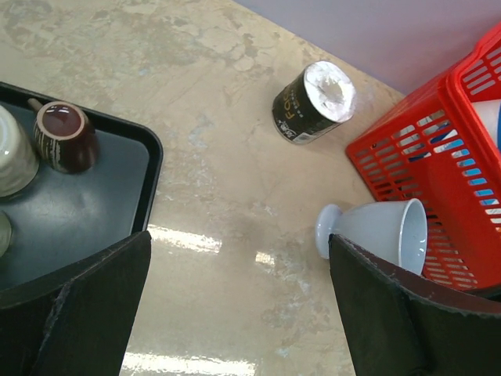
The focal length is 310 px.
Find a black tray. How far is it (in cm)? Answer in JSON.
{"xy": [66, 217], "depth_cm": 36.6}
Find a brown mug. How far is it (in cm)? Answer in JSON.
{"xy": [65, 133], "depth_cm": 30.6}
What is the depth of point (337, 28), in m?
0.573
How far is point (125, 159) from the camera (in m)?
0.408
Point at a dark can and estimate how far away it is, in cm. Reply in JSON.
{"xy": [317, 102], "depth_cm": 43.9}
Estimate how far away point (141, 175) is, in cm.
41.3
